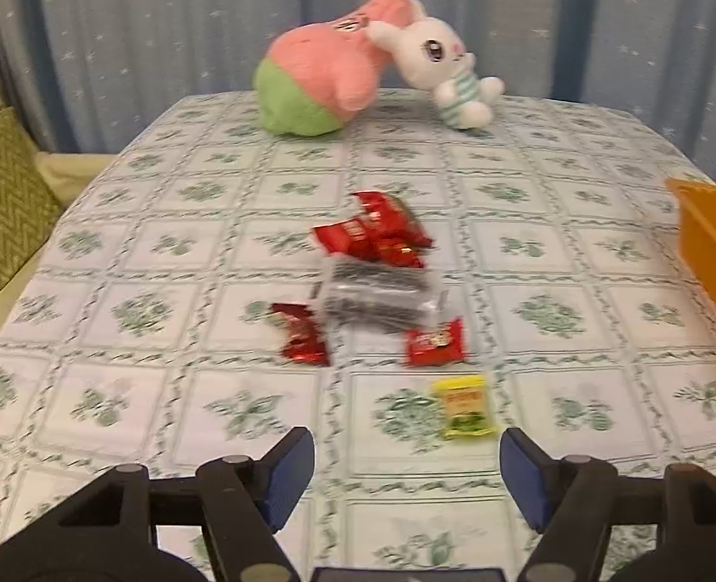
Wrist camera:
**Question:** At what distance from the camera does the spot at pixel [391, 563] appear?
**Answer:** 212 mm.

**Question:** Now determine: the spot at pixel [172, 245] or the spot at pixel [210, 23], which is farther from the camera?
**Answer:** The spot at pixel [210, 23], I'd say.

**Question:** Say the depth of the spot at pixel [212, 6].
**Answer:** I'd say 862 mm.

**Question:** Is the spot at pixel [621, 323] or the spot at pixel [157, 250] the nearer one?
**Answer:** The spot at pixel [621, 323] is nearer the lens.

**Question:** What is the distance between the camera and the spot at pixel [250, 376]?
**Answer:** I'd say 305 mm.

